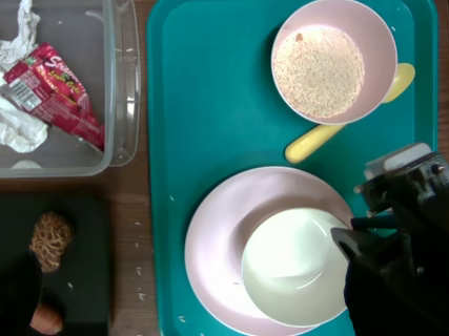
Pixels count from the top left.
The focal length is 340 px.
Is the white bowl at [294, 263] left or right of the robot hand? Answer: Right.
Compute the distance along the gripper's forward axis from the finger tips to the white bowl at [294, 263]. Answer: 0.212 metres.
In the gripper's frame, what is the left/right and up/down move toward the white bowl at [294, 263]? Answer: 0.111 metres right, 0.209 metres down.
